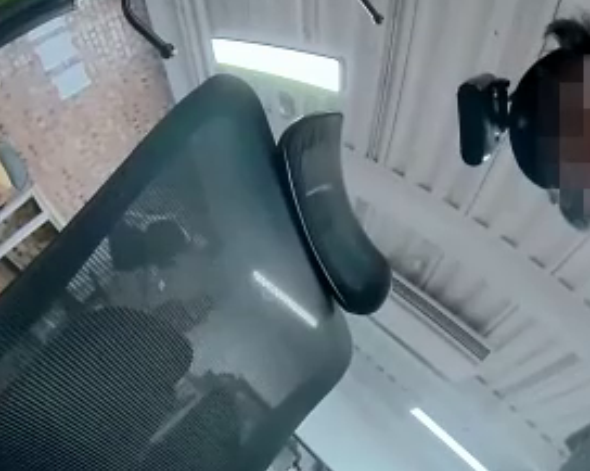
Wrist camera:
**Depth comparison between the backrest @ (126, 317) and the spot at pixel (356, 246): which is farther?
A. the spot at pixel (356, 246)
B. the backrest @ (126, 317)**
A.

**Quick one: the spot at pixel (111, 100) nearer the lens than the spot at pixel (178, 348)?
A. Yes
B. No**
B.

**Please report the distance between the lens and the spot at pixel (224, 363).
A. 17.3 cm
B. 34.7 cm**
B.

